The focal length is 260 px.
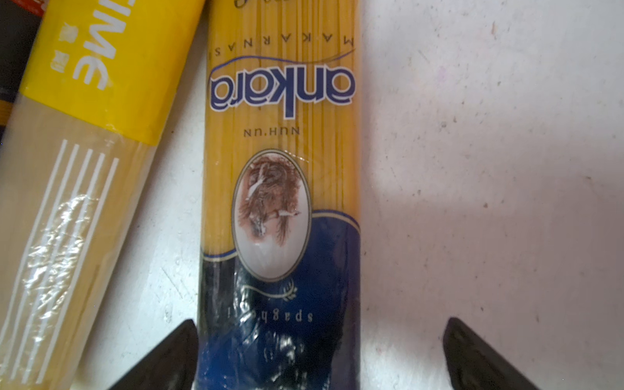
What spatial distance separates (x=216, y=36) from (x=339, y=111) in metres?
0.074

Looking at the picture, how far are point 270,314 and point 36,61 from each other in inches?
6.33

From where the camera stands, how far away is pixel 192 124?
153mm

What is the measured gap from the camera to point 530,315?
0.133 m

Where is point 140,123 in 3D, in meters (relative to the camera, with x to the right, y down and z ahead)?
(-0.087, -0.034, 0.134)

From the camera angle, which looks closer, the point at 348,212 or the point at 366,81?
the point at 348,212

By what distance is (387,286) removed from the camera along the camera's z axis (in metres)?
0.142

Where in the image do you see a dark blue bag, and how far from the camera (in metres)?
[281,114], 0.120 metres

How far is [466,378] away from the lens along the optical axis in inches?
3.28

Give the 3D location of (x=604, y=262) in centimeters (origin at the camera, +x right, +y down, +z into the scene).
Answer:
(14.9, 3.2, 12.9)

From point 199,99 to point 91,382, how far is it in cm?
16.9

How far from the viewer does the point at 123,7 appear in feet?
0.408

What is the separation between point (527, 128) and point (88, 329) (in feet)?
0.832

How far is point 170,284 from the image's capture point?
6.10 inches

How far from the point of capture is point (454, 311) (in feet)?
0.452

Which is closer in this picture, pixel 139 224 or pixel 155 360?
pixel 155 360

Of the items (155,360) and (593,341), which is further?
(593,341)

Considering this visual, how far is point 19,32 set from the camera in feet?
0.436
